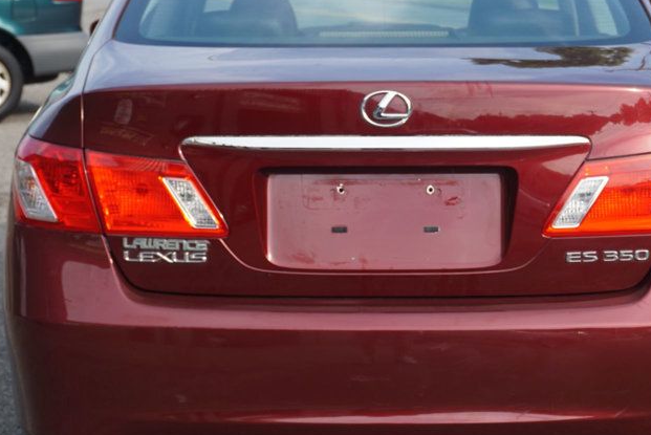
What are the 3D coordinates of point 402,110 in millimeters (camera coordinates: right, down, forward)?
(163, -228, 3177)

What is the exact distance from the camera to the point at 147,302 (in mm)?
3246

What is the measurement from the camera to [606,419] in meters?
3.22

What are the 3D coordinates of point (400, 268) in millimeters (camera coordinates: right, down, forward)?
(162, 111, 3208)

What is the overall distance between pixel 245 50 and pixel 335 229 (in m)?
0.59

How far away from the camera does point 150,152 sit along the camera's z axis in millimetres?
3246

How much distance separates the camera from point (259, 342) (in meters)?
3.19

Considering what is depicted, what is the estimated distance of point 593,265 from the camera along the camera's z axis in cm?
322

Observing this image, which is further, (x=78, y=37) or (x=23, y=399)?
(x=78, y=37)

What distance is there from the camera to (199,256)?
3.24 metres

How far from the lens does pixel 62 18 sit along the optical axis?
1263 centimetres

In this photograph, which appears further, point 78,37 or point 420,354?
point 78,37

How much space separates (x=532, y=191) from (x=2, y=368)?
102 inches

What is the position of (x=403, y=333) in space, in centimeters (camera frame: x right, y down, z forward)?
(16, 25, 316)

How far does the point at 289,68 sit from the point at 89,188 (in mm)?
516

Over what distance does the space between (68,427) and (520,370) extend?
39.7 inches

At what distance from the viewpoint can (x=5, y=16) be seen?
12270 mm

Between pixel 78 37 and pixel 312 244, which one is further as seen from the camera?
pixel 78 37

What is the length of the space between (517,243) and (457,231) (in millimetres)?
132

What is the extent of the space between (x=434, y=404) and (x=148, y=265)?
2.26 ft

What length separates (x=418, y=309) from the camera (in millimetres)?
3193
